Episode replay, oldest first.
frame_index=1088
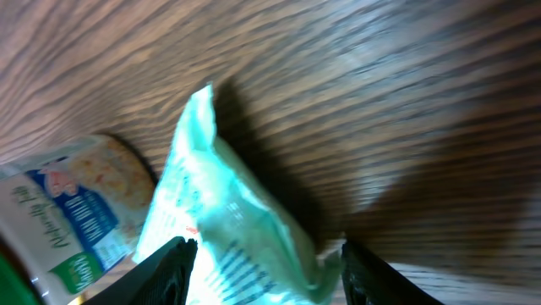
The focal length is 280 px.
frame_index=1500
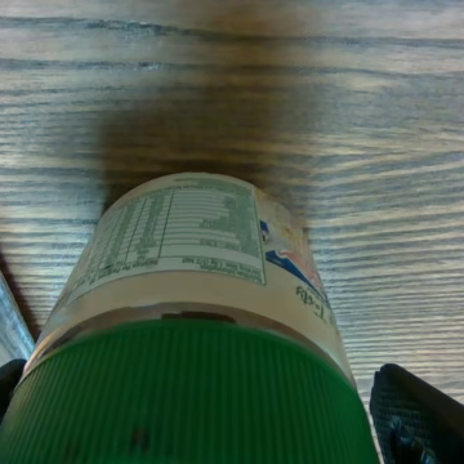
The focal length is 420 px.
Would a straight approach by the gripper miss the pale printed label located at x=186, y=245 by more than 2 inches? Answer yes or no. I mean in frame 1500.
no

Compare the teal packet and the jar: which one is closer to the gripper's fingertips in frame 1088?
teal packet

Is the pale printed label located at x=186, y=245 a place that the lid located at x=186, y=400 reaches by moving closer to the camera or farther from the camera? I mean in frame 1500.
farther

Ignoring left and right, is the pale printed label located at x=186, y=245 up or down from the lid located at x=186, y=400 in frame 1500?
up

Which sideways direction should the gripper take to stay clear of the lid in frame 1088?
right

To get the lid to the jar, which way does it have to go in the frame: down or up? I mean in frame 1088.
up

